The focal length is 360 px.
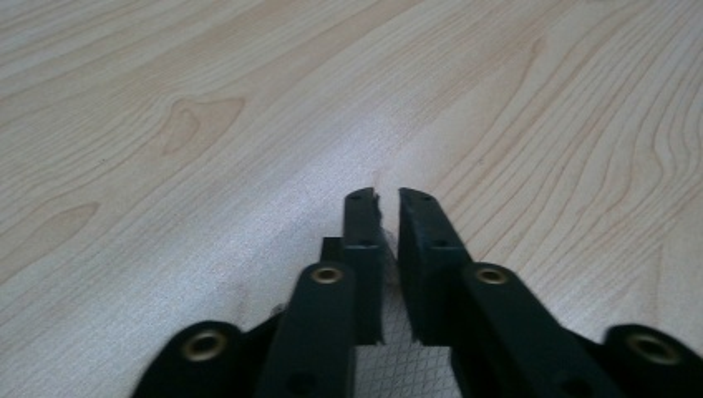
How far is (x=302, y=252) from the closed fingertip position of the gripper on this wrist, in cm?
3.2

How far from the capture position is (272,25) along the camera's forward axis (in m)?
0.17

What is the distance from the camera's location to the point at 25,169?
0.13 metres

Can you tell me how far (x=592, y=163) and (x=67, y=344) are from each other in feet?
0.67

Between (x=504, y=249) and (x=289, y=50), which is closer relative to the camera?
(x=504, y=249)

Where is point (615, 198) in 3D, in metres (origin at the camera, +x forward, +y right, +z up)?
(0.146, 0.108, 0.001)

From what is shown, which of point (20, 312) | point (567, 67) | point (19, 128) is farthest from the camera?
point (567, 67)

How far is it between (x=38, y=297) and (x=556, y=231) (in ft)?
0.59

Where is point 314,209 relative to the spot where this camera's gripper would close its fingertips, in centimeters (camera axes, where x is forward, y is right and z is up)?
(2.0, -2.4, 0.4)

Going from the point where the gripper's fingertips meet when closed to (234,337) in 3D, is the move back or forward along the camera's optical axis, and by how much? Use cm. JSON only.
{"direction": "back", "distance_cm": 5.2}

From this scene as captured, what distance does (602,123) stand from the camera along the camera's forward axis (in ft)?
0.53

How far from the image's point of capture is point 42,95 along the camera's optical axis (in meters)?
0.14

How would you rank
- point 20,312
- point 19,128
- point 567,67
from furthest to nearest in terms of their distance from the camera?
point 567,67, point 19,128, point 20,312

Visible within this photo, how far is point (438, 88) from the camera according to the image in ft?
0.53

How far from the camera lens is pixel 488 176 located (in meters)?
0.14

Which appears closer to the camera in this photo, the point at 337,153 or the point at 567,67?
the point at 337,153

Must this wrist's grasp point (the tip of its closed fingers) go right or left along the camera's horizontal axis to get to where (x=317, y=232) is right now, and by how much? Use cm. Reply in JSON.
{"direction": "left", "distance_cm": 2.2}

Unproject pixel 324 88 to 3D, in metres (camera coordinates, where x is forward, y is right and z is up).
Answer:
(0.156, -0.012, 0.048)

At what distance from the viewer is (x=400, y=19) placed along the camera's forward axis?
176 millimetres

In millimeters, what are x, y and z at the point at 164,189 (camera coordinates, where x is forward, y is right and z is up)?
(132, -69, 4)

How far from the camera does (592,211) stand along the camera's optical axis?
5.61 inches

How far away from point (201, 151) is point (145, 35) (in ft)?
0.22

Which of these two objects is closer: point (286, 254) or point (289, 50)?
point (286, 254)

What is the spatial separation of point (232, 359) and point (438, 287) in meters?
0.04

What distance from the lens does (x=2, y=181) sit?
0.422 feet

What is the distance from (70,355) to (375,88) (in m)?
0.14

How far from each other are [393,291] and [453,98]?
96mm
